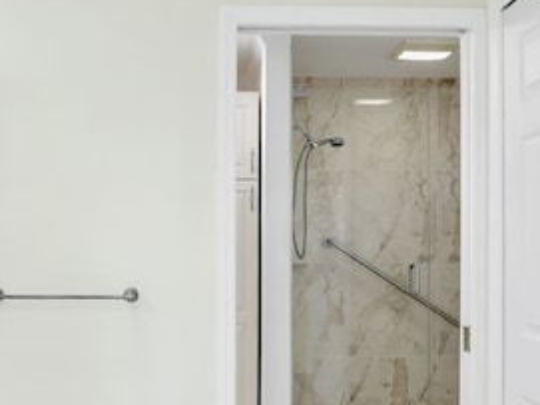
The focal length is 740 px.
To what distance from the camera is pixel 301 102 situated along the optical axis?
4.64m

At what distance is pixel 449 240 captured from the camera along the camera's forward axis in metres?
4.73

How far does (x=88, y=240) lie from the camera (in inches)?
95.7

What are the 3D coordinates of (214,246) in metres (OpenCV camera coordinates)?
(-0.19, 0.15, 2.50)

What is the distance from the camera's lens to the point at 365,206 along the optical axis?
15.3ft

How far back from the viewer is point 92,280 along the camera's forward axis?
2425mm

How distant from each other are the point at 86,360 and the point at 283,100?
1.85 m

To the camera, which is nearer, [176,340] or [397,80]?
[176,340]

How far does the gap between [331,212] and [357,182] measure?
0.79ft

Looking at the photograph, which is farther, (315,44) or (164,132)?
(315,44)

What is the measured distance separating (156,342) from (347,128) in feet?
8.35

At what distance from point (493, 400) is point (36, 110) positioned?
179cm

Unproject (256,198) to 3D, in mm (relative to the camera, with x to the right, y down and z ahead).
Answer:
(-86, -19, 4024)

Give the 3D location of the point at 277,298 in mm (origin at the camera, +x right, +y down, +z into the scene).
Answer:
(31, 480, 3728)

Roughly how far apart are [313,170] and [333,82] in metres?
0.55

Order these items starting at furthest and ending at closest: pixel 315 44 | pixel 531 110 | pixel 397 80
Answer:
pixel 397 80 > pixel 315 44 > pixel 531 110

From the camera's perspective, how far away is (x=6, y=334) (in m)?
2.36

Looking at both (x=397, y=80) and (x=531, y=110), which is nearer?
(x=531, y=110)

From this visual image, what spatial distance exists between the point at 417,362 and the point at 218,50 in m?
2.79

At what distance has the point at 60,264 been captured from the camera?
7.91ft

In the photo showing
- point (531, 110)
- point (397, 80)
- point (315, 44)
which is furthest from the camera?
point (397, 80)

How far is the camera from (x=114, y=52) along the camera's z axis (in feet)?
8.16

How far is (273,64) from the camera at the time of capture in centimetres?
376
